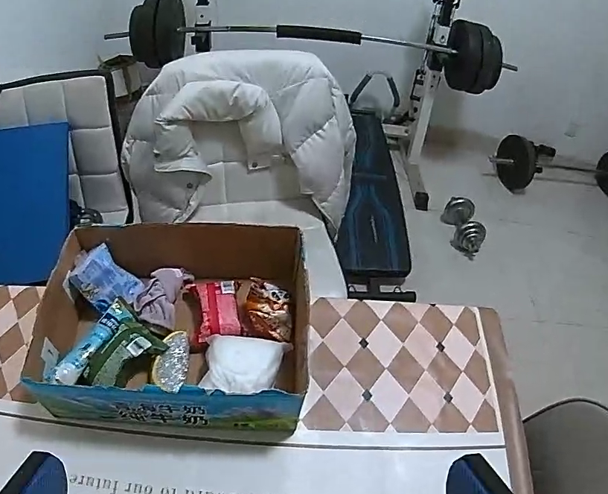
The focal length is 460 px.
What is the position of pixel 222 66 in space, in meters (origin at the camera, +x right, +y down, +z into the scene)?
(-0.201, -0.479, 1.128)

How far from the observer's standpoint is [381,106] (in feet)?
7.769

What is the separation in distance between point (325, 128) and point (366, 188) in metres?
0.753

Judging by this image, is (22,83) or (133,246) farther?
(22,83)

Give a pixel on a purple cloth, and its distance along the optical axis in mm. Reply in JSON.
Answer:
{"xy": [164, 293], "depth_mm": 662}

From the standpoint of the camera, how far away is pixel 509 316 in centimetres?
172.8

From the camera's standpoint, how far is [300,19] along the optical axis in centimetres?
206.9

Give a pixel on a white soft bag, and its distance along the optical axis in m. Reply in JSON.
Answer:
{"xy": [244, 363], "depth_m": 0.566}

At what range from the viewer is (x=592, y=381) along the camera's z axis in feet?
5.045

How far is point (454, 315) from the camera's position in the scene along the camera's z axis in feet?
2.427

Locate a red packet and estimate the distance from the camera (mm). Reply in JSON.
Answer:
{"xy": [218, 305], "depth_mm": 656}

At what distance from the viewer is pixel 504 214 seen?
219.2cm

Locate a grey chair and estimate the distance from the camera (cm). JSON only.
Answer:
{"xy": [586, 475], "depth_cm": 48.7}

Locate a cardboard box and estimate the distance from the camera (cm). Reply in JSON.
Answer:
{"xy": [300, 296], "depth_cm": 63.3}

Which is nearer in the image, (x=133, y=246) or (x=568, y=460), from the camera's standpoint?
(x=568, y=460)

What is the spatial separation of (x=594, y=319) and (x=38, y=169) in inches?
87.15

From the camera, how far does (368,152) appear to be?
2122 millimetres

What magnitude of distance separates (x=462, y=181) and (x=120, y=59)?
1.837m

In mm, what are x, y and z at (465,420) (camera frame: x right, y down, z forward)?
(242, 243, 607)

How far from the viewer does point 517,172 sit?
7.490 feet

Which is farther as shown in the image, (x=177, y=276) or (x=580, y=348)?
(x=580, y=348)

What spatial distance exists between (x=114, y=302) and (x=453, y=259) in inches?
62.34

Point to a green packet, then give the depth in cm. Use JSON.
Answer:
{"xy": [121, 350], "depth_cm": 57.1}
